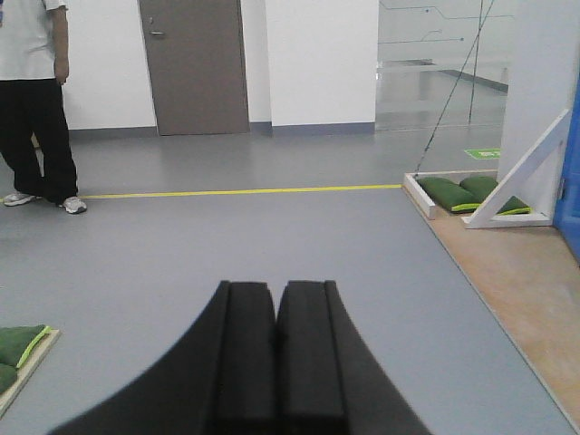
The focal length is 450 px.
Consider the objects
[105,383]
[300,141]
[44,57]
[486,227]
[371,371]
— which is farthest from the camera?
[300,141]

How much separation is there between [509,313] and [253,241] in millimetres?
1129

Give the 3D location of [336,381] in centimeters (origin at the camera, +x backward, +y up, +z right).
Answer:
(-8.8, -3.6, 1.1)

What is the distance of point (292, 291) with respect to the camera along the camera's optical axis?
122 mm

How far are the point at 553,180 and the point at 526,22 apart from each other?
0.824m

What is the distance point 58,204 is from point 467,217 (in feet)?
7.608

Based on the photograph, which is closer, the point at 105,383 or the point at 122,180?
the point at 105,383

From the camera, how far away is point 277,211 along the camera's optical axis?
2508 mm

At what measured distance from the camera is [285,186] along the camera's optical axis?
9.499 feet

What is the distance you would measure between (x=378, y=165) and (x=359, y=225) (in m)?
1.029

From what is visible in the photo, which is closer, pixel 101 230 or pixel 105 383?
pixel 105 383

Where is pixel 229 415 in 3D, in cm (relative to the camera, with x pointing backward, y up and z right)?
(-8.1, -3.9, -0.9)

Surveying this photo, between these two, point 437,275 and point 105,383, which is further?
point 437,275

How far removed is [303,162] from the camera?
3352 mm

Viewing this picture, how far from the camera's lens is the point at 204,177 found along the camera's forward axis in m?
3.145

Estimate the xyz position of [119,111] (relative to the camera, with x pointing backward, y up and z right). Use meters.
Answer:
(-4.343, 0.824, -1.532)

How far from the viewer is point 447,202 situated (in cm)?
234.6

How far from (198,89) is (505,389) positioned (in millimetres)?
3644

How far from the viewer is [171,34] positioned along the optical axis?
160.59 inches

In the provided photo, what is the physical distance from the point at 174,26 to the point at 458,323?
3.551m

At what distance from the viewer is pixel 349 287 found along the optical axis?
5.776 feet

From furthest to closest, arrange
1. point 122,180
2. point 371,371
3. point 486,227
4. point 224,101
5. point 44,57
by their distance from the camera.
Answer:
point 224,101 > point 122,180 > point 44,57 > point 486,227 > point 371,371

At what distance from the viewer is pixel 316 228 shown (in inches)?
89.66
